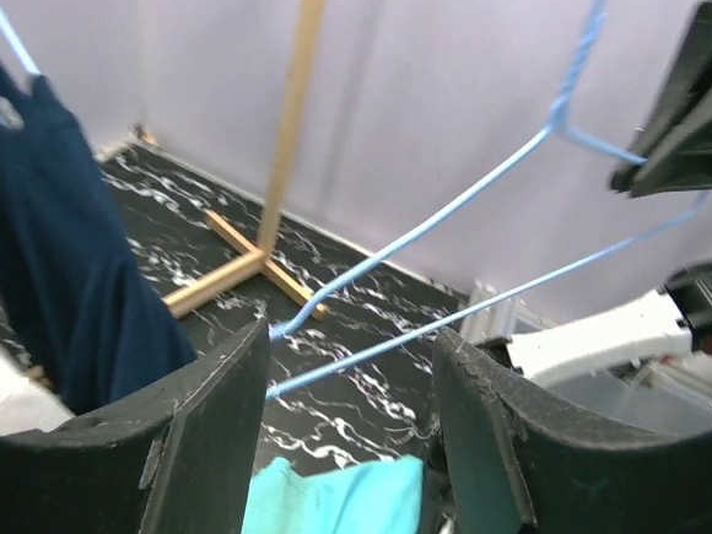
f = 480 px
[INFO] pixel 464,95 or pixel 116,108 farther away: pixel 116,108
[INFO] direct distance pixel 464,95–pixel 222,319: 483 mm
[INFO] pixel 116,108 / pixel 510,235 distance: 765 mm
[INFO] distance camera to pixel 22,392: 196 mm
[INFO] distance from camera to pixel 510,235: 826 mm
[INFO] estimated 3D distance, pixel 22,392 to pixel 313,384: 493 mm
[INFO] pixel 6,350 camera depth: 592 mm
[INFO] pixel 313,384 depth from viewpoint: 669 mm
